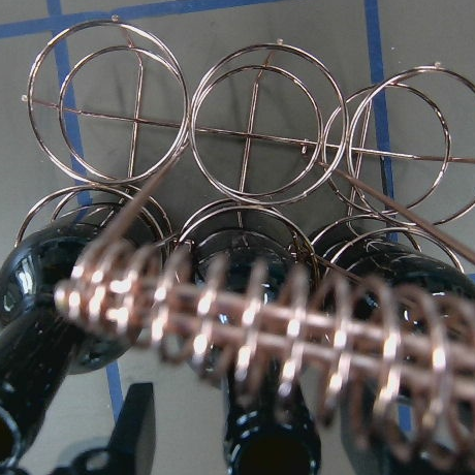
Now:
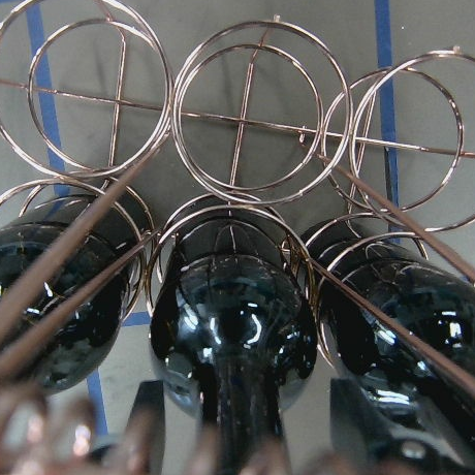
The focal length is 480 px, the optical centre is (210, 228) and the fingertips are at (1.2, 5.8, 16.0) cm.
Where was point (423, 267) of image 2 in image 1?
[417, 256]
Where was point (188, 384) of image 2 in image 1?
[211, 354]
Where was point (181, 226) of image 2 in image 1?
[198, 226]
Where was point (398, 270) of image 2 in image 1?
[393, 258]
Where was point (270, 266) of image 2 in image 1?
[280, 255]
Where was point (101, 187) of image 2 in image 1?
[126, 193]
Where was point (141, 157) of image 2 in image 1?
[164, 164]
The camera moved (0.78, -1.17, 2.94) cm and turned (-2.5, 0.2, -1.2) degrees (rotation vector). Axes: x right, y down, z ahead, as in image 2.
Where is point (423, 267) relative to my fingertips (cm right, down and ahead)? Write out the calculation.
Match in image 1: (417, 256)
Lens distortion: small
Corrected for the turn = (417, 256) rotated by (2.5, -0.2, 1.2) degrees = (414, 239)
Disparity in y = 239 - 267 = -28 px
Pixels from centre = 239 - 228 = 11 px
Depth = (focal length × move down - pixels from centre × move ahead) / disparity = (480 × (-1.17) - 11 × 2.94) / (-28) = (-561.6 - 32.34) / (-28) = -593.94 / (-28) = 21.2 cm
Right of the camera = (x - centre x) × depth / focal length = (423 - 210) × 21.2 / 480 = 9.4 cm
Down from the camera = (y - centre y) × depth / focal length = (267 - 228) × 21.2 / 480 = 1.7 cm
Offset = (right, down, depth) - fingertips = (9.4, 1.7, 21.2) - (1.2, 5.8, 16.0) = (8.2, -4.1, 5.2) cm
If I closed now, would that point be between the fingertips? no
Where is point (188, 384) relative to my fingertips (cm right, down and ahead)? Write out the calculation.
Match in image 1: (211, 354)
Lens distortion: small
Corrected for the turn = (211, 354) rotated by (2.5, -0.2, 1.2) degrees = (207, 332)
Disparity in y = 332 - 384 = -52 px
Pixels from centre = 332 - 228 = 104 px
Depth = (focal length × move down - pixels from centre × move ahead) / disparity = (480 × (-1.17) - 104 × 2.94) / (-52) = (-561.6 - 305.76) / (-52) = -867.36 / (-52) = 16.7 cm
Right of the camera = (x - centre x) × depth / focal length = (188 - 210) × 16.7 / 480 = -0.8 cm
Down from the camera = (y - centre y) × depth / focal length = (384 - 228) × 16.7 / 480 = 5.4 cm
Offset = (right, down, depth) - fingertips = (-0.8, 5.4, 16.7) - (1.2, 5.8, 16.0) = (-2.0, -0.4, 0.7) cm
If I closed now, would that point be between the fingertips? maybe
